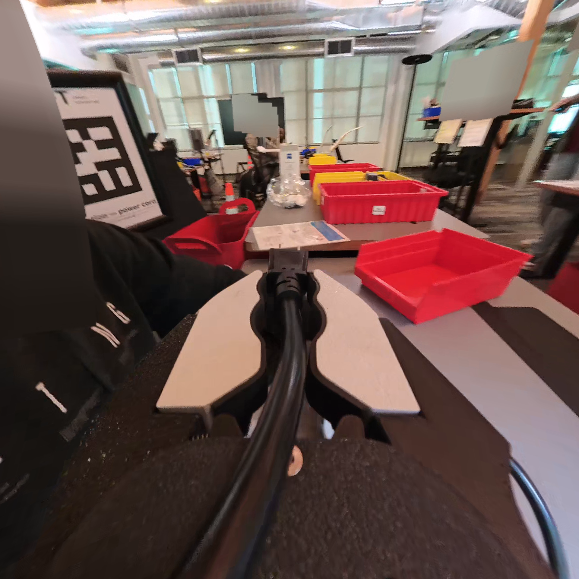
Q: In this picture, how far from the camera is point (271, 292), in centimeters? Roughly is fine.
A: About 13 centimeters from the camera.
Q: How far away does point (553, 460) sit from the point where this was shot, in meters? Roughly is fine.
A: 0.29 meters from the camera.
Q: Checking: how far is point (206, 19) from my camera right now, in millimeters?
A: 4069 millimeters.
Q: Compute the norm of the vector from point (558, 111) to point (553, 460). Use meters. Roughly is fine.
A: About 3.19 meters, straight-line.
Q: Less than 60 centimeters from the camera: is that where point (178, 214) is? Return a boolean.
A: False
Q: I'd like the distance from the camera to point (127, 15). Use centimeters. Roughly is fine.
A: 403 centimeters or so.
